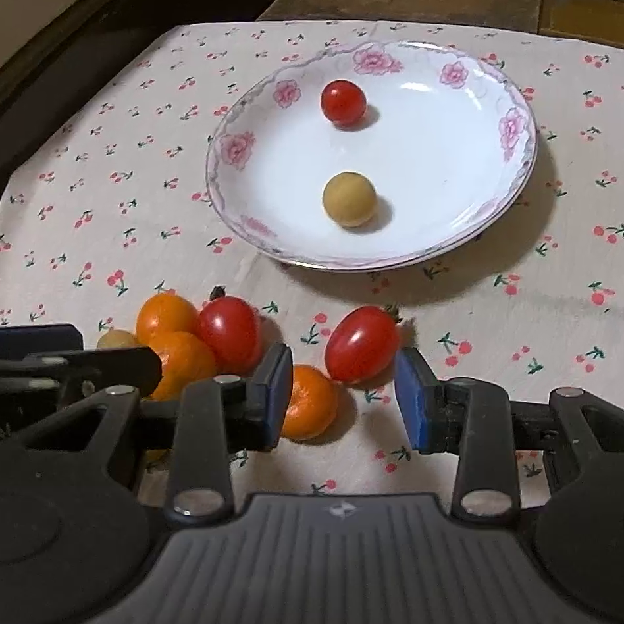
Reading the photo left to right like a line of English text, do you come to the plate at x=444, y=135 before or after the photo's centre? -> after
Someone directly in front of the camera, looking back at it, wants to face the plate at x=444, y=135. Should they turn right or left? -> left
